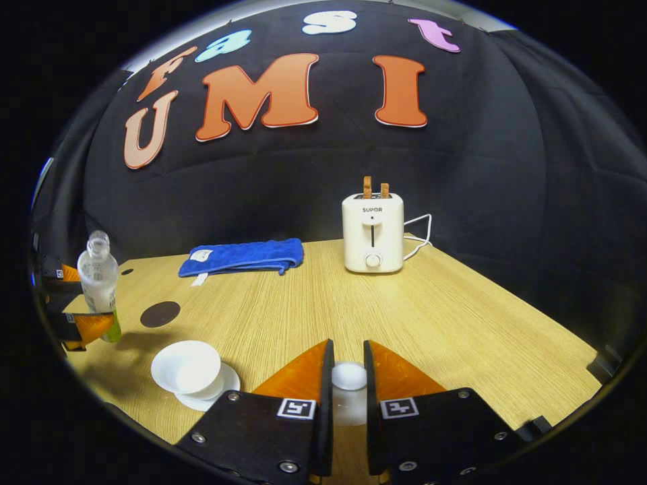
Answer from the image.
depth reading for the counter near (438, 316) (metres): 0.273
the surface at (468, 149) behind the surface at (271, 311) (depth) (metres): 0.218
range to the surface at (460, 197) (metres): 0.645
the surface at (223, 169) depth (from camera) (metres): 0.598
viewer distance to the surface at (457, 289) (metres): 0.340
the surface at (170, 198) distance from lens (metres): 0.601
